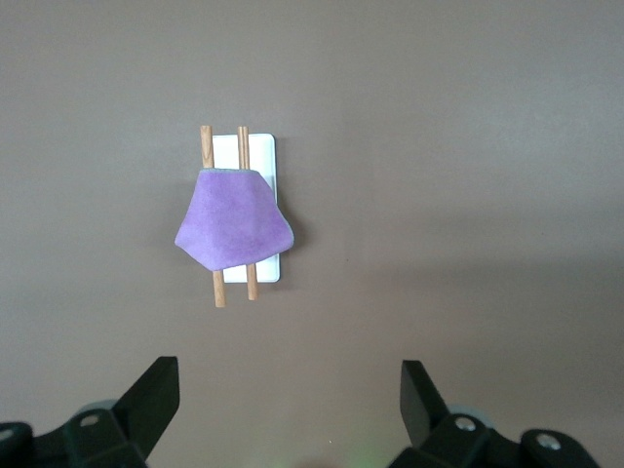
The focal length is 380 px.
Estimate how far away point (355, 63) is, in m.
0.573
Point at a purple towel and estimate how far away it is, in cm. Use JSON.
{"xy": [235, 226], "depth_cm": 50.0}
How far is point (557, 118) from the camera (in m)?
0.567
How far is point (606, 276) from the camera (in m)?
0.599
